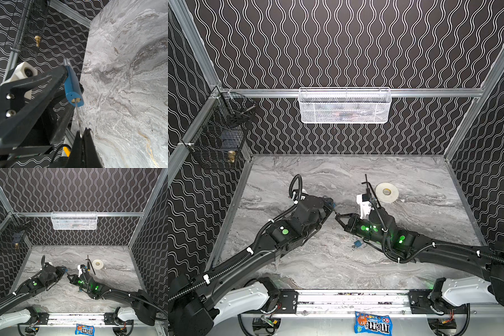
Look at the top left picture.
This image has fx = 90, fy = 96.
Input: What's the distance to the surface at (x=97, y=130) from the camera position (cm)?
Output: around 37.8 cm
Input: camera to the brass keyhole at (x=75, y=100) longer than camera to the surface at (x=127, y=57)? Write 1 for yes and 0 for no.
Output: 0
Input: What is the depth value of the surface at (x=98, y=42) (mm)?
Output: around 512 mm
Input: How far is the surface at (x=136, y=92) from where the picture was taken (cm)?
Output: around 26.8 cm
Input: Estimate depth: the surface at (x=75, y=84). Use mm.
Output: around 101 mm
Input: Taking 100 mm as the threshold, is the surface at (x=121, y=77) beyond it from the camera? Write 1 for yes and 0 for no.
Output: 1
